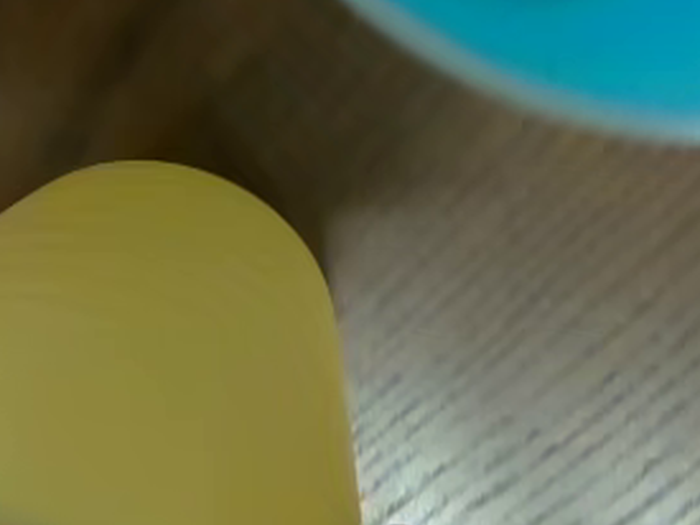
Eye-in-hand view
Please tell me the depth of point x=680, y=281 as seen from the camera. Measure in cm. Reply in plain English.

Point x=680, y=281 lies at roughly 14.4 centimetres from the camera.

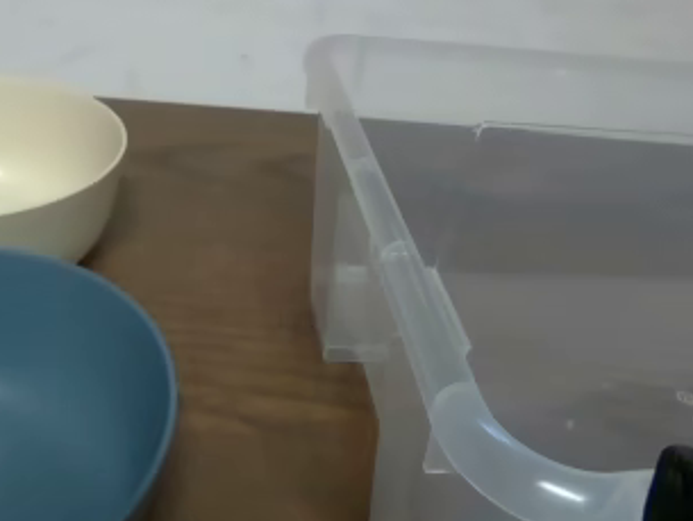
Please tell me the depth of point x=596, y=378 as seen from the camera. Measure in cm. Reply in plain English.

Point x=596, y=378 lies at roughly 38.0 centimetres from the camera.

